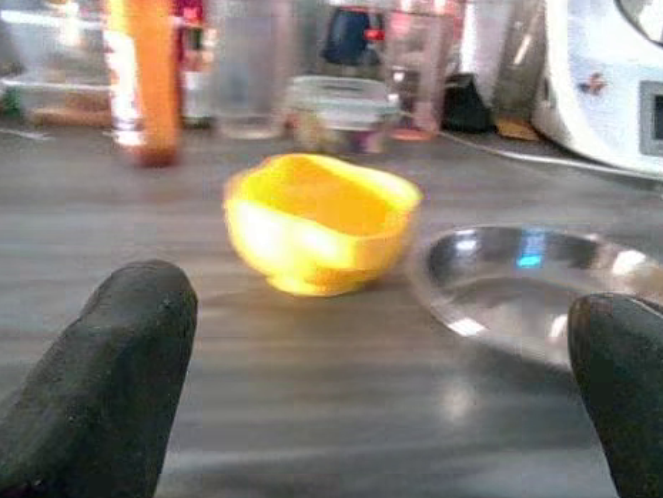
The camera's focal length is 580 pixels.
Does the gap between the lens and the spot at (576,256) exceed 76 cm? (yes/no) no
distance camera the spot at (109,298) about 8.3 cm
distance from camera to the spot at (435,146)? about 65.9 cm
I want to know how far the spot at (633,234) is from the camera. about 45.0 cm
